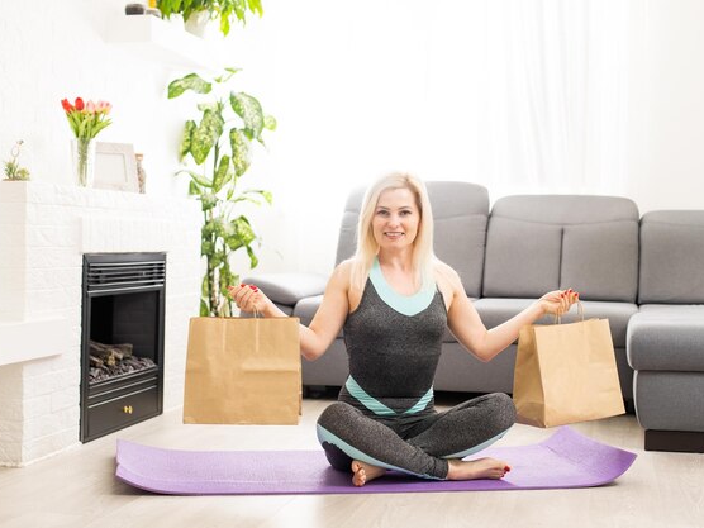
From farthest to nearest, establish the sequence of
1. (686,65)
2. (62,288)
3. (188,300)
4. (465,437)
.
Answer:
(686,65), (188,300), (62,288), (465,437)

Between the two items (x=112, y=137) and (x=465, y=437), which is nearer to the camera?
(x=465, y=437)

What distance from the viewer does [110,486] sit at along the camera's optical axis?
2820 mm

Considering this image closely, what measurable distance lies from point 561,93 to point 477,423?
2.82 metres

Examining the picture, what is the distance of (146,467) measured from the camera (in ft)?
9.74

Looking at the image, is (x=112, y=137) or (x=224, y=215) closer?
(x=112, y=137)

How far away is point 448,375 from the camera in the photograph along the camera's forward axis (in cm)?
428

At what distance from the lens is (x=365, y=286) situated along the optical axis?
9.60ft

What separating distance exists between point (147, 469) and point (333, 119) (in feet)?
9.46

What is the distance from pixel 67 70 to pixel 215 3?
1.06 meters

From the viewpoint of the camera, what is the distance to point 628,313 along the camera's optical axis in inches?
160

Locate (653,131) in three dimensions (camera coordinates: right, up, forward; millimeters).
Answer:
(1538, 677, 5102)

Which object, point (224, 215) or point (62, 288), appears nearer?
point (62, 288)

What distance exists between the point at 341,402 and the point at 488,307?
1.54 metres

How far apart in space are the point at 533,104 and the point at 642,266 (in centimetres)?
110

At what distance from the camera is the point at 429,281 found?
9.65ft

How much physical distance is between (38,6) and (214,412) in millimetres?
1866

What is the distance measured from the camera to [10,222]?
3.13 meters

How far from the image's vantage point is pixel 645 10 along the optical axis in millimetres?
5055

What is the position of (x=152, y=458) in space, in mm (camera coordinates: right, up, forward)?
(-614, -601, 3095)

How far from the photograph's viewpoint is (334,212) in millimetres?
5458

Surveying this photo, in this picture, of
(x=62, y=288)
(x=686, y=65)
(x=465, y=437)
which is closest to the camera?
(x=465, y=437)

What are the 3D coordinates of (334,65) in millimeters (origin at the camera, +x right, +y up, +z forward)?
(-92, 1076, 5430)
